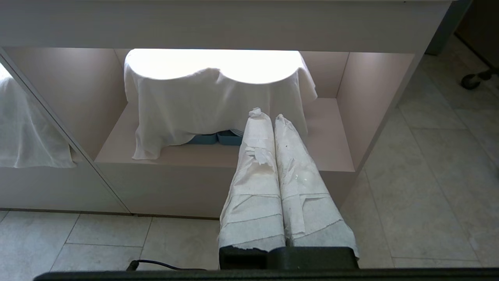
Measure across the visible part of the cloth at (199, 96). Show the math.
Actual span ≈ 51.8 cm
Edges: (136, 104), (314, 84)
Span in pixels = √((314 − 136)² + (104 − 84)²) = 179 px
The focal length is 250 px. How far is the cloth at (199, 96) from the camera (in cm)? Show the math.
Distance from the camera = focal length × actual span / span in pixels = 250 × 51.8 / 179 = 72.3 cm
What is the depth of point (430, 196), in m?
1.17
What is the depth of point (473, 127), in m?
1.42
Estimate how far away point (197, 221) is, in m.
1.08
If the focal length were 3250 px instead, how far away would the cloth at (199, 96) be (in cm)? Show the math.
Distance from the camera = focal length × actual span / span in pixels = 3250 × 51.8 / 179 = 940.5 cm
